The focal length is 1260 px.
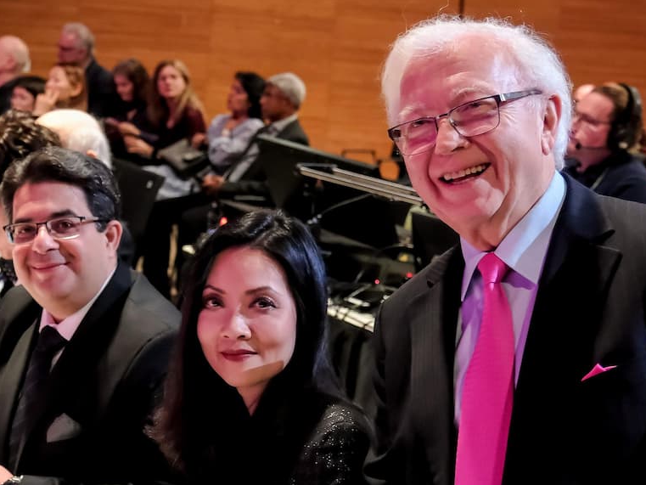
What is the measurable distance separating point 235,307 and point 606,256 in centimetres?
68

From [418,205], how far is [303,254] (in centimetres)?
184

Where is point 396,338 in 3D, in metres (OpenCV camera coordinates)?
(0.09, 0.12, 1.64)

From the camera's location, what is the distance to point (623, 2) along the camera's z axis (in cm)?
1137

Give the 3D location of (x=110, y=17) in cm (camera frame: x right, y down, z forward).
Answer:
(-166, -176, 979)

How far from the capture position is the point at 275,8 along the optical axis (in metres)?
10.3

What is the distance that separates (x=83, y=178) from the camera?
7.68 feet

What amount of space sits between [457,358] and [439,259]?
5.3 inches

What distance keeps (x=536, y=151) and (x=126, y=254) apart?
170 cm

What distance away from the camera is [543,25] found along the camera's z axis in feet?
36.3

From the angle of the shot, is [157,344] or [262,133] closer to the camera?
[157,344]

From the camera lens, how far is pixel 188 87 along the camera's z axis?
25.9 feet

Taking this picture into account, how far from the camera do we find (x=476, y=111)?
146 cm

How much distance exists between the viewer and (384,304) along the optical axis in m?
1.68

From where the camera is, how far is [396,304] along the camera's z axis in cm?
164

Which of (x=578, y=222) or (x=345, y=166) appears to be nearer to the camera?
(x=578, y=222)

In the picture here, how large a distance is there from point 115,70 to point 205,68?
89.8 inches

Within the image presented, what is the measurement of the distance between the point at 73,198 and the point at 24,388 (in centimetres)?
37

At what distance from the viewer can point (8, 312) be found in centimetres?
252

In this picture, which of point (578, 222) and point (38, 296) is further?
point (38, 296)

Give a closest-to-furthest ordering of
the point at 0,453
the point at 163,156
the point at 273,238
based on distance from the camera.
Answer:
the point at 273,238, the point at 0,453, the point at 163,156

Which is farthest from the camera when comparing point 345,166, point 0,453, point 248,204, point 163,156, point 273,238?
point 163,156

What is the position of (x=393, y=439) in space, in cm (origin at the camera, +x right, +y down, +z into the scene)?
(9, 25, 163)
